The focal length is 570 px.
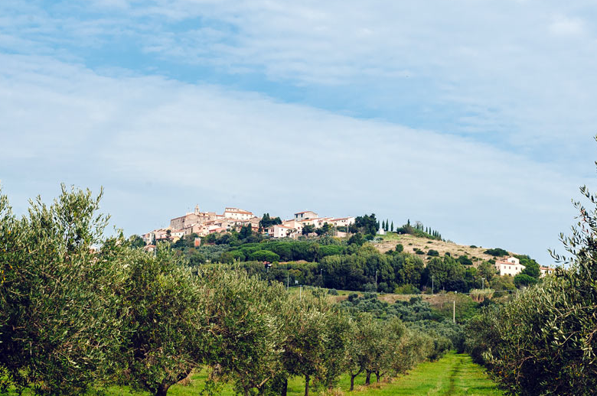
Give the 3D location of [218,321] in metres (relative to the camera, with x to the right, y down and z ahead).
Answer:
(-4.43, 6.86, 31.49)

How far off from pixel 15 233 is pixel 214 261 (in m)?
20.5

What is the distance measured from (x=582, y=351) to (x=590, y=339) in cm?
85

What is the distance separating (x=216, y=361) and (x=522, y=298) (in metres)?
23.1

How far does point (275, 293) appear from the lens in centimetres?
4658

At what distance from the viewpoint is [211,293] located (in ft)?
105

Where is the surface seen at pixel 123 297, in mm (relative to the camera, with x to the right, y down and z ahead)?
(-8159, 4677, 26602)

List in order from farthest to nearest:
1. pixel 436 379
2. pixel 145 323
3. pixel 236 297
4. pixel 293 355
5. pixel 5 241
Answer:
pixel 436 379, pixel 293 355, pixel 236 297, pixel 145 323, pixel 5 241

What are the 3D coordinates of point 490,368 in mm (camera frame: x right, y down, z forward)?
(16987, 15123, 50188)

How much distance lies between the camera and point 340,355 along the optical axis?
157 ft

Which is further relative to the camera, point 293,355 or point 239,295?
point 293,355

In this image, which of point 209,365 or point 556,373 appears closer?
point 556,373

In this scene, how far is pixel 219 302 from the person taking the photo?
104ft

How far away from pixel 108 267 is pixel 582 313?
51.4 ft

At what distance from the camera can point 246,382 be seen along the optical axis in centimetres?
3499

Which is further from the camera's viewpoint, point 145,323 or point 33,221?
point 145,323

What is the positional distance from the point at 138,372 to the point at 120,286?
4.19 meters

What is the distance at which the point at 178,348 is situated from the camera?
2785 cm

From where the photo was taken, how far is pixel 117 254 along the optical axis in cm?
2186

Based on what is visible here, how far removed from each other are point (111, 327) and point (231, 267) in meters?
15.9

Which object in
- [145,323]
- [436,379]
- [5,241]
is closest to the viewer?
[5,241]

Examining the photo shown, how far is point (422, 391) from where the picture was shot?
6132 cm

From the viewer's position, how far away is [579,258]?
17.5 meters
